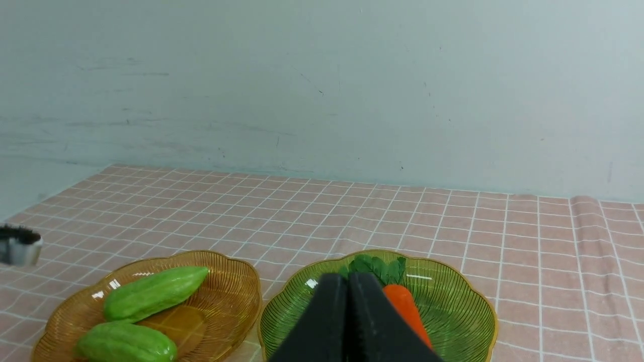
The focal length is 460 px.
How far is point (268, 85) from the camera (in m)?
0.873
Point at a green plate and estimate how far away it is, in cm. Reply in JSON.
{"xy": [453, 306], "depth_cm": 52.1}
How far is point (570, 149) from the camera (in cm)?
73.8
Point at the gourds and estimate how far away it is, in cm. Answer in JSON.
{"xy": [126, 343], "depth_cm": 46.6}
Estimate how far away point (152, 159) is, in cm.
107.2
